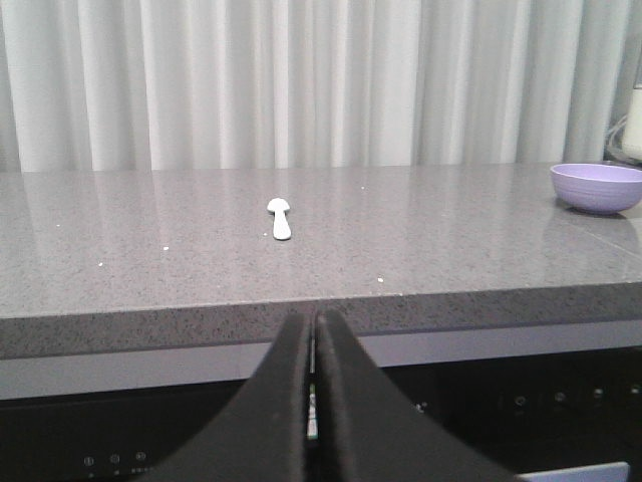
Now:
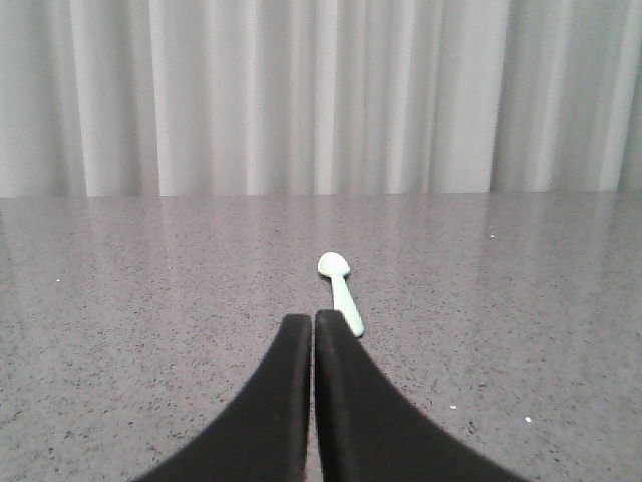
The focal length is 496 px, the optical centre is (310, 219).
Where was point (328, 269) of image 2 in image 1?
[273, 207]
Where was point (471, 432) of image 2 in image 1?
[339, 272]
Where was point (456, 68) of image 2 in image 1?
[384, 68]
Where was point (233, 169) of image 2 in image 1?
[210, 149]
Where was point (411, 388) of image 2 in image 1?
[312, 257]
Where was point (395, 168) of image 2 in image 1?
[339, 147]
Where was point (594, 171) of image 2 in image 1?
[496, 148]
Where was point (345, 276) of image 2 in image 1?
[285, 211]
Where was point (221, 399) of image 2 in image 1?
[199, 263]
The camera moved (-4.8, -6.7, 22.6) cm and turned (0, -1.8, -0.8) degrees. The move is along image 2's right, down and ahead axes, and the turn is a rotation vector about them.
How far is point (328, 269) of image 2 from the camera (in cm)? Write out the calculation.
In image 1: (273, 207)
Lens distortion: small
Without the rotation = (273, 207) rotated by (0, 1.8, 0.8) degrees = (289, 207)
Disparity in y = 207 - 269 = -62 px
Pixels from centre = 207 - 219 = -12 px
Depth = (focal length · move down - pixels from centre · move ahead) / disparity = (496 · (-6.7) - (-12) · 22.6) / (-62) = (-3323.2 - (-271.2)) / (-62) = -3052 / (-62) = 49.2 cm
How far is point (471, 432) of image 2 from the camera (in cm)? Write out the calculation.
In image 1: (339, 272)
Lens distortion: small
Without the rotation = (339, 272) rotated by (0, 1.8, 0.8) degrees = (354, 273)
Disparity in y = 273 - 432 = -159 px
Pixels from centre = 273 - 219 = 54 px
Depth = (focal length · move down - pixels from centre · move ahead) / disparity = (496 · (-6.7) - 54 · 22.6) / (-159) = (-3323.2 - 1220.4) / (-159) = -4543.6 / (-159) = 28.6 cm
